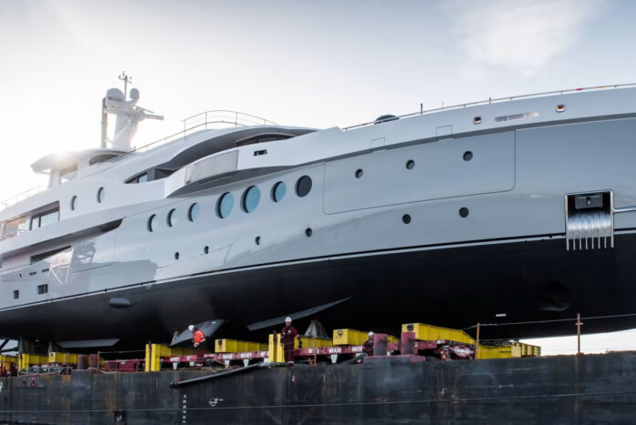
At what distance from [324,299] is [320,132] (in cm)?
388

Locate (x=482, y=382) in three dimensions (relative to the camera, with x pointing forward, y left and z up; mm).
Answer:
(13676, -2880, -2975)

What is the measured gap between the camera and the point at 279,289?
18.6 meters

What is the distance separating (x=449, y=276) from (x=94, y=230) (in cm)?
1247

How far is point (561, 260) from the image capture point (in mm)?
15293

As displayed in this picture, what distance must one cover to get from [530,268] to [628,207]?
222cm

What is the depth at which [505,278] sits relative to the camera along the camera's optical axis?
1603 centimetres

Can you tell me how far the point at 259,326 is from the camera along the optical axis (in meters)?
20.2

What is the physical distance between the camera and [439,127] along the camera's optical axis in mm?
16440

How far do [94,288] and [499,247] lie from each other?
1309 centimetres

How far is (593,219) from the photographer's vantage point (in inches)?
588

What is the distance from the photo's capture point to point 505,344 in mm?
19591

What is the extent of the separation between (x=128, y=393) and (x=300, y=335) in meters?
4.88

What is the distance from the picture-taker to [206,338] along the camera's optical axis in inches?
809

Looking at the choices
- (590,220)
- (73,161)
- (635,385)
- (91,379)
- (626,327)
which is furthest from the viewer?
(73,161)

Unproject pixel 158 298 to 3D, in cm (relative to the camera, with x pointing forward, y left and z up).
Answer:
(2146, 429, -233)

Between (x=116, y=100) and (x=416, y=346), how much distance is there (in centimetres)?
1925

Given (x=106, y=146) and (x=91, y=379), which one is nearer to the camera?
(x=91, y=379)

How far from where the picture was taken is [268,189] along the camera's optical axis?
19.0m

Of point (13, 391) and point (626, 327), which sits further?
point (13, 391)

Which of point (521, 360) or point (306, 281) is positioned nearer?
point (521, 360)

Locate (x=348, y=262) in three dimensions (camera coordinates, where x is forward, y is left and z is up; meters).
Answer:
(17.11, -0.65, -1.09)

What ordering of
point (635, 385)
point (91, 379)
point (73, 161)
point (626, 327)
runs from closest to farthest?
point (635, 385) → point (626, 327) → point (91, 379) → point (73, 161)
